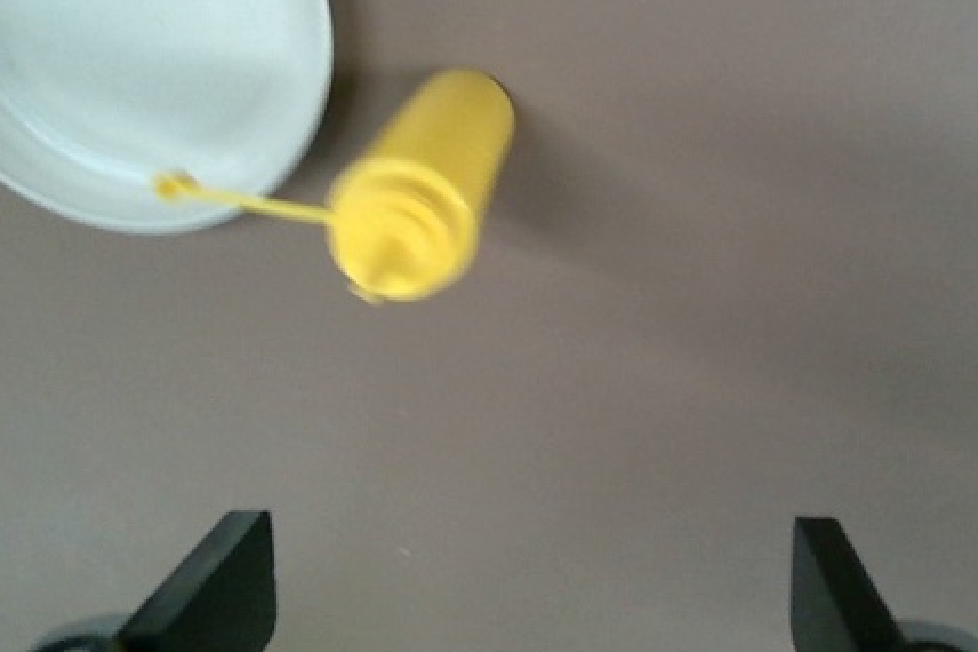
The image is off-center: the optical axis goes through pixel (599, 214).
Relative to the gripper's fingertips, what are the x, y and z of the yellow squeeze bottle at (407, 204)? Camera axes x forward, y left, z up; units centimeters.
(11.3, 4.9, 6.3)
